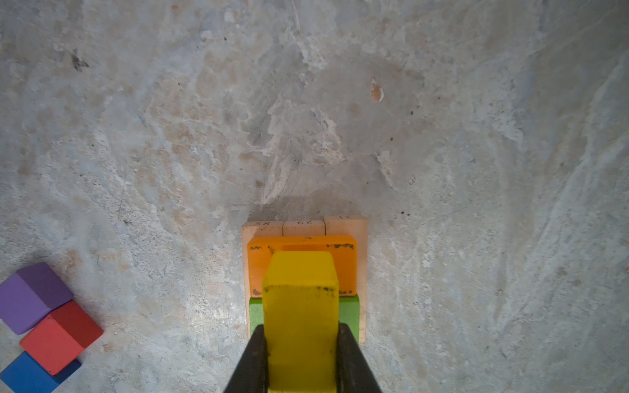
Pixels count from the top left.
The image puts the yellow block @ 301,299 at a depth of 8.1 cm.
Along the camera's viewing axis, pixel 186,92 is 13.1 cm out.
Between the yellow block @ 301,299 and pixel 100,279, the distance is 15.3 cm.
